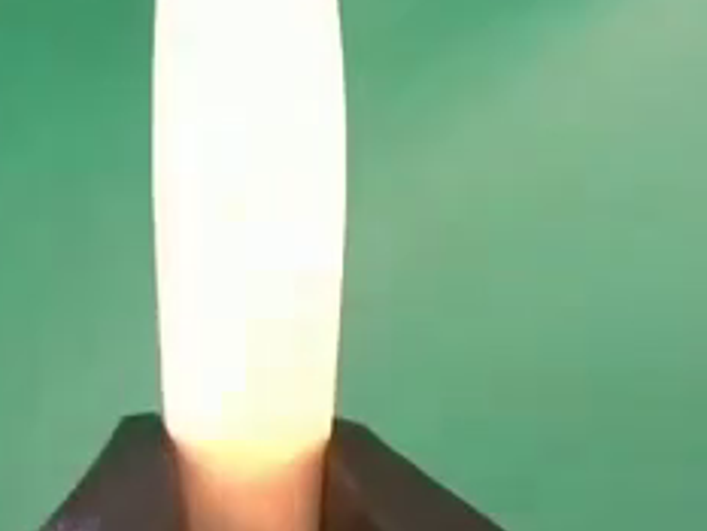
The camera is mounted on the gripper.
**Compute the depth of the point at (241, 283) in camera coordinates. (Unit: cm) Just the number.**
9.3

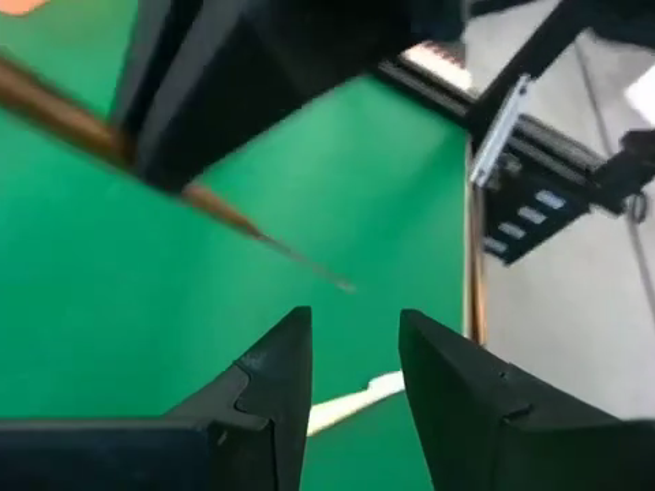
**Compute the depth of the point at (579, 81) in camera coordinates. (Unit: cm) Just the number.**
321.7

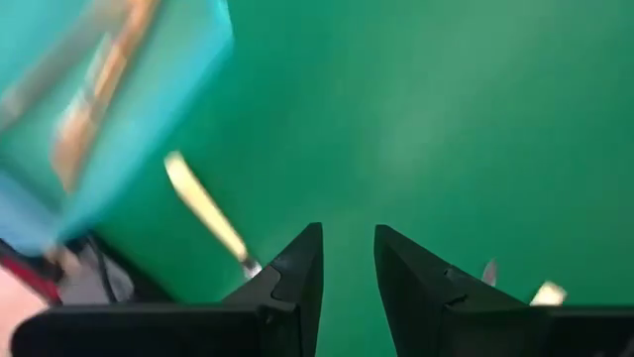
**Compute the depth of the point at (572, 203) in camera coordinates. (Unit: cm) Just the number.**
30.1

